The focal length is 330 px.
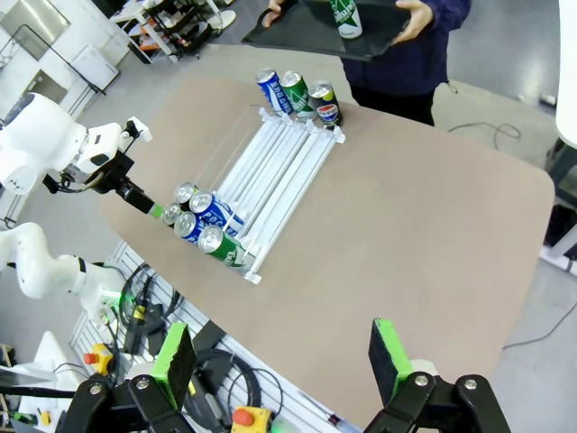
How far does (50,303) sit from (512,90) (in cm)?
395.7

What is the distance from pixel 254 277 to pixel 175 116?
656 mm

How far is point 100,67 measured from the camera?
3311 mm

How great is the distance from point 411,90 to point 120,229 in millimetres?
968

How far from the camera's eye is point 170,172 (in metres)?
0.90

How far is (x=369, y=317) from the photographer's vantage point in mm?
556

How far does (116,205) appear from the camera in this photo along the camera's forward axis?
0.95 meters

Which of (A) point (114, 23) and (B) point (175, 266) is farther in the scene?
(A) point (114, 23)

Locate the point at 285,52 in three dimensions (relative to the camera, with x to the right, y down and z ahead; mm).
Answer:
(-35, -1364, 2360)

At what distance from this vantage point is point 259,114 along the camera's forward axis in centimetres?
85.2

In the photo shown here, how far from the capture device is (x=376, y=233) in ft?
2.00

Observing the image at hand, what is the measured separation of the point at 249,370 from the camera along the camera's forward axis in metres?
0.74

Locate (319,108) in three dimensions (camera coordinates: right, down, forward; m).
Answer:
(0.065, -0.251, 0.679)

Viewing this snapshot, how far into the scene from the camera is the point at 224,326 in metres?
0.65

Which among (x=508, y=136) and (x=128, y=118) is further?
(x=128, y=118)

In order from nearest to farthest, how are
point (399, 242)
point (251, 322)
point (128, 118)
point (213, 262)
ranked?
point (399, 242), point (251, 322), point (213, 262), point (128, 118)

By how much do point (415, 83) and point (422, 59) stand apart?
0.10 metres

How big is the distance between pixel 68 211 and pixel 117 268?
2386mm

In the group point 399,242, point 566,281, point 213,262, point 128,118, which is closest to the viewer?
point 399,242

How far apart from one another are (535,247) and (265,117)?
0.69m

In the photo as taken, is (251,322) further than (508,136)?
No

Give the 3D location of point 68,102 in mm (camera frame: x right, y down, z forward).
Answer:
(-2947, -1631, 3450)

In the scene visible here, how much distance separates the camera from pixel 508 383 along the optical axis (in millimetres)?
1067
